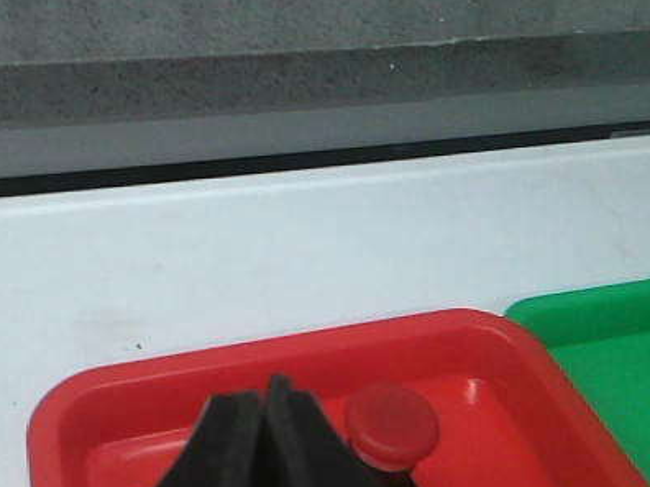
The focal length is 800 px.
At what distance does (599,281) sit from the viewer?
1.735 ft

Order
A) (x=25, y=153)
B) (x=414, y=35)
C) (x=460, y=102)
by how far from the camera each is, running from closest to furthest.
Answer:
(x=25, y=153) → (x=414, y=35) → (x=460, y=102)

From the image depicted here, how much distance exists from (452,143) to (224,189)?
190 mm

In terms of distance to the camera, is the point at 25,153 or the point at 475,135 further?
the point at 475,135

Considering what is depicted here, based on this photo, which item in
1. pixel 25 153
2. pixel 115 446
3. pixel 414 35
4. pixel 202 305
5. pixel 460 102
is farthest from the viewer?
pixel 460 102

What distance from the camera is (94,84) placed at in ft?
1.58

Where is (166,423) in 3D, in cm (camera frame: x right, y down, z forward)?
(-7.8, 8.9, 39.1)

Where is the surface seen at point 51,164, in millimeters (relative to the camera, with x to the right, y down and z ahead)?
(-181, -52, 524)

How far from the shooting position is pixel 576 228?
1.867 ft

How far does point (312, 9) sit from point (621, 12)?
8.99 inches

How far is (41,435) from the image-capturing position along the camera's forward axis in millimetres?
349

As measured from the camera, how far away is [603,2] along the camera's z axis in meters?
0.62

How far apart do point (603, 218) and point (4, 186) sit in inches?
16.21

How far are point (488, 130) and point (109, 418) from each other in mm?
378

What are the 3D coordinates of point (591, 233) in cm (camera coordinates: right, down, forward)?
(18.0, -0.6, 56.8)

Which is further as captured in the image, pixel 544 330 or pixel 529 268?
pixel 529 268

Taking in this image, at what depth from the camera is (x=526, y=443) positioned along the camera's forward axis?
41.5 centimetres

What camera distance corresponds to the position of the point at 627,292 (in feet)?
1.58

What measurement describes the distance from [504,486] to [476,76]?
29.1 cm

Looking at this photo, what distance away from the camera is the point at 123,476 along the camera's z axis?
372 mm

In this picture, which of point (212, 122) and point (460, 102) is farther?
point (460, 102)

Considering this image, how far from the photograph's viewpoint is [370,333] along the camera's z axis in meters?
0.42
